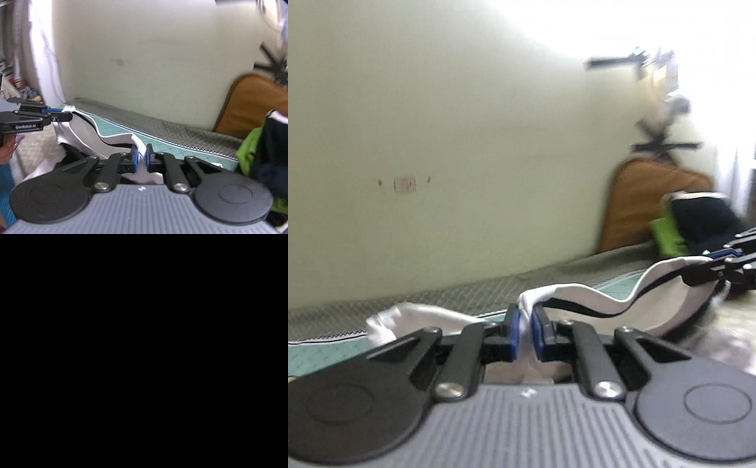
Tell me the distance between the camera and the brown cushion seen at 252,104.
224 mm
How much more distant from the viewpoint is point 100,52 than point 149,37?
116 mm
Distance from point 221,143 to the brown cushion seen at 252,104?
132 mm
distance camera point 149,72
347 mm
